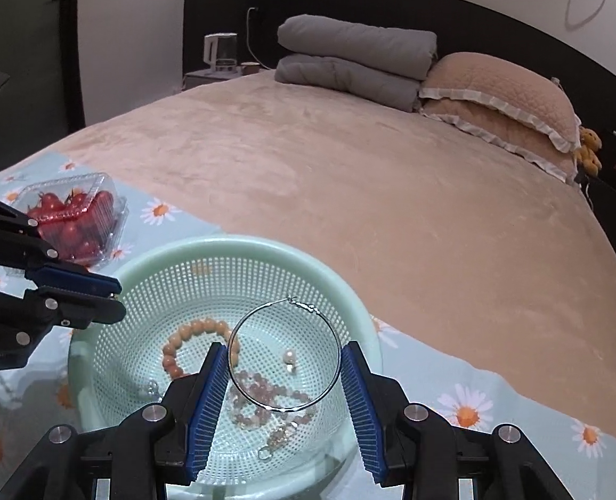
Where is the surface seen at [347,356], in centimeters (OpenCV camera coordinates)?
(1.4, 3.8, 11.3)

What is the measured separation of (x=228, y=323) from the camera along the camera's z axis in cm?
29.0

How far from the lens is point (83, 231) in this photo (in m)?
0.310

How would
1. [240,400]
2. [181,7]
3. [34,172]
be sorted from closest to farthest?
1. [240,400]
2. [34,172]
3. [181,7]

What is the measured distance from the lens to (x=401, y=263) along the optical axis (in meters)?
0.399

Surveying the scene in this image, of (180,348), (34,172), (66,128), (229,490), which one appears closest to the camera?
(229,490)

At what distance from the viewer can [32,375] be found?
0.662 ft

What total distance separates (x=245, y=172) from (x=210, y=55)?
4.565ft

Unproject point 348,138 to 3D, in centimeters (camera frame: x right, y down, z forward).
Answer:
(9.6, -25.9, 73.3)

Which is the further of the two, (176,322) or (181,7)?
(181,7)

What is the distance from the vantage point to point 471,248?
0.452 metres

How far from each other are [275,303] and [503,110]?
117.9 centimetres

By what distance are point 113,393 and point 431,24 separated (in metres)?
1.728

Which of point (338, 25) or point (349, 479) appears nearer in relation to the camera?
point (349, 479)

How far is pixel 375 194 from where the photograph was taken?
531 millimetres

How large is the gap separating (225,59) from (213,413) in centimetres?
187.1

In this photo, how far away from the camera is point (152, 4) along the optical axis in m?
1.488

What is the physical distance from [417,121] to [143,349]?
1079mm

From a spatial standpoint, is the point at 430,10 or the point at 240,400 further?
the point at 430,10

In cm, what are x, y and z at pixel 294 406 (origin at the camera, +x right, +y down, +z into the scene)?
(-0.9, 12.3, 23.9)

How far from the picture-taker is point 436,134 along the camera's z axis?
3.050ft

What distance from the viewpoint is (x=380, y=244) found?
42.3cm

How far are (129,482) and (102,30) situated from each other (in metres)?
2.137
